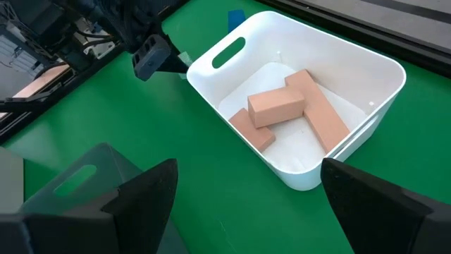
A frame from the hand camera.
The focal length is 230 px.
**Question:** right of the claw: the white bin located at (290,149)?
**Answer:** yes

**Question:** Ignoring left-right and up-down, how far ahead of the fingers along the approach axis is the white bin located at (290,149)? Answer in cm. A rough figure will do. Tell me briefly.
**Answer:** Roughly 14 centimeters ahead of the tips.

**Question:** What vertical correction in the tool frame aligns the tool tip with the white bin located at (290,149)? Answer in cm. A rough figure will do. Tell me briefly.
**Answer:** Shift 6 centimeters down.

